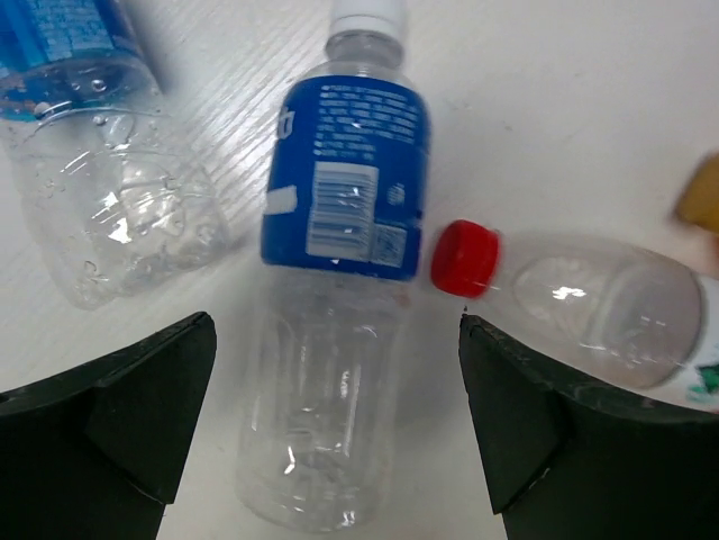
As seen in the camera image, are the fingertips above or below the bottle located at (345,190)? below
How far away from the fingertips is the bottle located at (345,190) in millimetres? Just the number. 45
